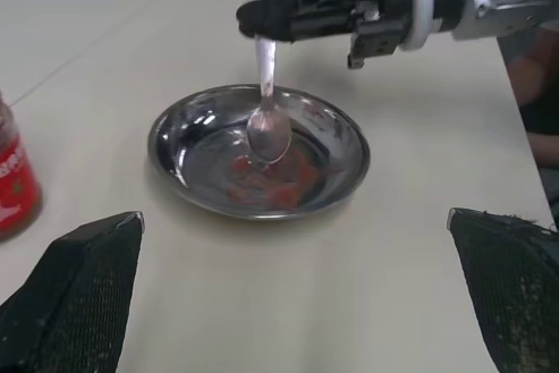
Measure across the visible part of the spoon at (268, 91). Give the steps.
Actual size: about 8.0 cm
Edge pixels: (268, 40), (268, 161)
Size in the image = 161 - 40 = 121 px
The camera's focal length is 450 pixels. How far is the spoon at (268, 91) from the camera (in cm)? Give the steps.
Depth = focal length * actual size / size in the image = 450 * 8.0 / 121 = 29.8 cm
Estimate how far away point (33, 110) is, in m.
0.34
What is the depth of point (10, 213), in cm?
23.3
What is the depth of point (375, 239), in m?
0.26
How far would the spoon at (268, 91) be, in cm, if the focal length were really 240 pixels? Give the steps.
Depth = focal length * actual size / size in the image = 240 * 8.0 / 121 = 15.9 cm
